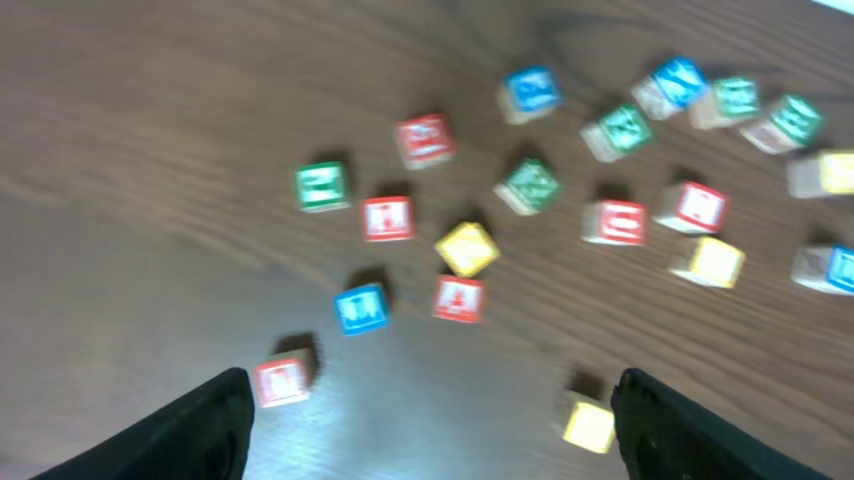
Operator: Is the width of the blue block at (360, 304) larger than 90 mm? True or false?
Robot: false
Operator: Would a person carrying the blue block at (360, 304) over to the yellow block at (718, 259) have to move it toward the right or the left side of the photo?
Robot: right
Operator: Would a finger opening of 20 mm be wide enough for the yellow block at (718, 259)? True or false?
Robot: false
